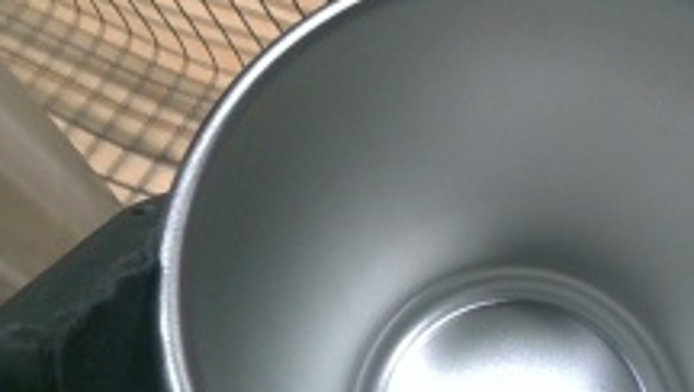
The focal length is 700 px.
> How far apart, point to point, are point (x=126, y=197) and point (x=653, y=194) in centimetres?
19.5 cm
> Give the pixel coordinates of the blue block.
I don't see the blue block anywhere in the frame.
> If I'm looking through this camera, how far away is the shiny steel cup at (x=570, y=274) in centimetres?
11.0 cm
